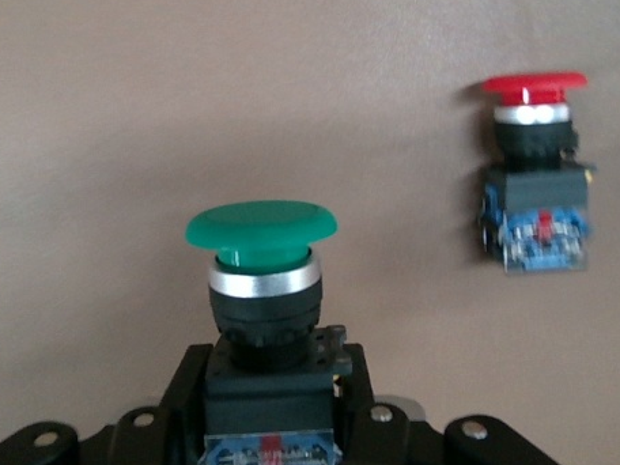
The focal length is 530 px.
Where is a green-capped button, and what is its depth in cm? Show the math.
Location: (259, 238)
Edges: (190, 242), (333, 233)
Size in the image = √((333 − 190)² + (242 − 233)²) = 143 px
Physical size ≈ 3.6 cm
Distance = focal length × physical size ÷ size in the image = 530 × 3.6 ÷ 143 = 13.3 cm
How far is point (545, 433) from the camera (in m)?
0.250
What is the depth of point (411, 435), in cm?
11.6
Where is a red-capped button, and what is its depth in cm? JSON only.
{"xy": [515, 89], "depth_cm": 20.0}
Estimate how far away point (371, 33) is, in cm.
22.4
